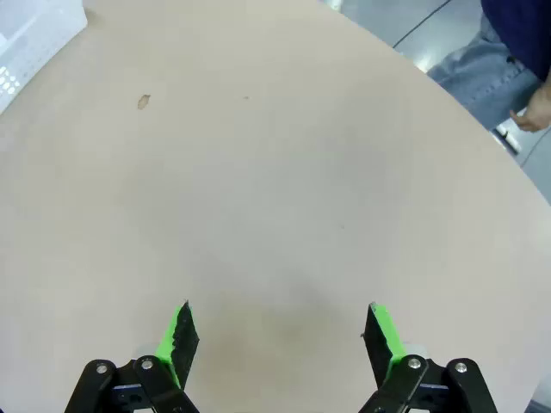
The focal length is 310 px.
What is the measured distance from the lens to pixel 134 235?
0.237m

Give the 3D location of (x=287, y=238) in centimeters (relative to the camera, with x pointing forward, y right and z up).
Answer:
(25.6, 0.7, -1.9)

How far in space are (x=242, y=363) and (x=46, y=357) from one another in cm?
18.1

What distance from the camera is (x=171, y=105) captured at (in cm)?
26.0

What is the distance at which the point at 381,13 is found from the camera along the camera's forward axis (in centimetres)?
137.6

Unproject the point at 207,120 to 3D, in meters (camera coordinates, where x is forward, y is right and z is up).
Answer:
(0.263, -0.063, 0.084)

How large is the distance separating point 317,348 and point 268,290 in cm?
6.5

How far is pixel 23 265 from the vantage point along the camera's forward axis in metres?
0.214

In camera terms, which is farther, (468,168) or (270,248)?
(468,168)

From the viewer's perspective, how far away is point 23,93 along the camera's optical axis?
238 mm

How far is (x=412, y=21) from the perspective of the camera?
1.380m

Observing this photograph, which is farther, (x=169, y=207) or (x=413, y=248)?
(x=413, y=248)

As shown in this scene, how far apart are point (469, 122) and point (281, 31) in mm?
243

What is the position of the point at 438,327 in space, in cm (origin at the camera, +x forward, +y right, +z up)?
(26.6, 15.7, -10.9)

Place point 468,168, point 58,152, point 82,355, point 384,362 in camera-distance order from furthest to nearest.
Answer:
1. point 468,168
2. point 58,152
3. point 82,355
4. point 384,362

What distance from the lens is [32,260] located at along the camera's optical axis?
0.217 meters

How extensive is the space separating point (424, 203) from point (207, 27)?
0.286 m

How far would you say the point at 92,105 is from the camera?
249 mm

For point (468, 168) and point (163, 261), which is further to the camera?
point (468, 168)

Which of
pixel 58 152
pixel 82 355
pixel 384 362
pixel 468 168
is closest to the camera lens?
pixel 384 362

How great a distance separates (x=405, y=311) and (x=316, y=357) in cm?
9.3

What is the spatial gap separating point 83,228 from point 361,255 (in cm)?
24.2

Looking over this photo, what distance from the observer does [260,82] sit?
0.912 feet
